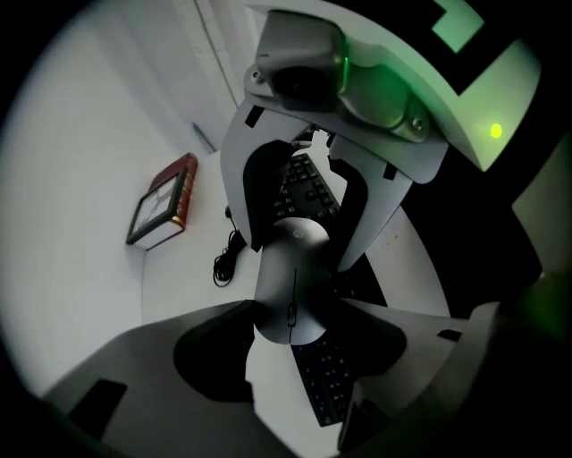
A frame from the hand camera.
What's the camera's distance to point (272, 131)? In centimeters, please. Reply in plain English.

The camera sees point (272, 131) at a depth of 7.4 centimeters.

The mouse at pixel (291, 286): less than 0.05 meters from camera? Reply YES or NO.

NO

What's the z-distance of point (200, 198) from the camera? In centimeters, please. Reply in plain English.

In this image, the depth of point (200, 198) is roughly 29.6 centimeters.

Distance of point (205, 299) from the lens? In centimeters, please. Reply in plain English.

The camera sees point (205, 299) at a depth of 19.7 centimeters.

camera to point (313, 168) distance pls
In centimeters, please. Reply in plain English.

Relative to the camera, point (313, 168) sits at a depth of 24.3 centimeters.

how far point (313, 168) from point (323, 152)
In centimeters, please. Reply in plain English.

The actual distance between point (313, 168) and point (323, 152) is close to 8.2 centimeters.

